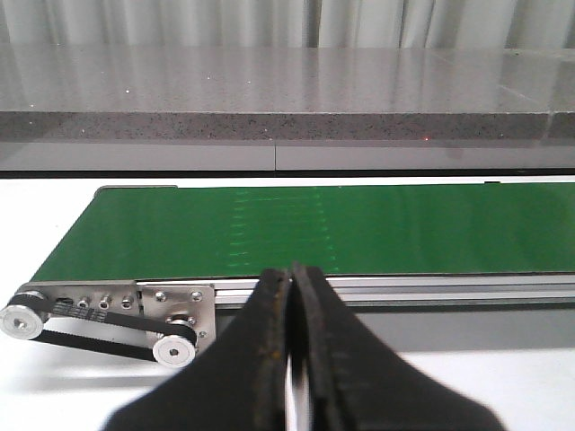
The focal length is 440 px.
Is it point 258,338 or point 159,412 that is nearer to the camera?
point 159,412

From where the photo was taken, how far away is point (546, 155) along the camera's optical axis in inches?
25.14

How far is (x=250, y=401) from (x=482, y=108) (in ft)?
2.09

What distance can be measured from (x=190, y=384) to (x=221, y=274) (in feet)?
0.82

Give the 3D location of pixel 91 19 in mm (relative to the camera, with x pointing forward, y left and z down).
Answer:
(1097, 487, -436)

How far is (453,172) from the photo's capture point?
64.7 centimetres

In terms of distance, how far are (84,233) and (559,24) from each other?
1315mm

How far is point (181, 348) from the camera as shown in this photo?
29.4 cm

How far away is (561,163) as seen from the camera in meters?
0.65

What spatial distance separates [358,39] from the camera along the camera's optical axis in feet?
3.81

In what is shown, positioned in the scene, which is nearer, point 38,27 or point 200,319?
point 200,319

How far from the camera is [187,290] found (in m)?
0.30

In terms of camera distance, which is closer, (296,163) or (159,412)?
(159,412)

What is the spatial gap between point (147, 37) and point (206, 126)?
2.184ft

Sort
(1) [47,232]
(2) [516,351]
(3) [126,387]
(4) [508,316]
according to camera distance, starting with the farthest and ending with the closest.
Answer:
1. (1) [47,232]
2. (4) [508,316]
3. (2) [516,351]
4. (3) [126,387]

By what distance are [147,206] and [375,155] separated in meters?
0.35

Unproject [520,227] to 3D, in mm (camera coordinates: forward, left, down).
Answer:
(371, -194, 27)

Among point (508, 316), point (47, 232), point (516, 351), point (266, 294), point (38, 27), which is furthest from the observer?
point (38, 27)

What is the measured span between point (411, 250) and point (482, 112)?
1.126 ft

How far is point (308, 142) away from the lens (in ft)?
2.02

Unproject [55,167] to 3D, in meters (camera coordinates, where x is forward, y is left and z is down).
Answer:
(0.623, 0.327, -0.040)

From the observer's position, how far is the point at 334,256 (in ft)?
1.09

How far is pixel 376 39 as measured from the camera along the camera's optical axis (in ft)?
3.80
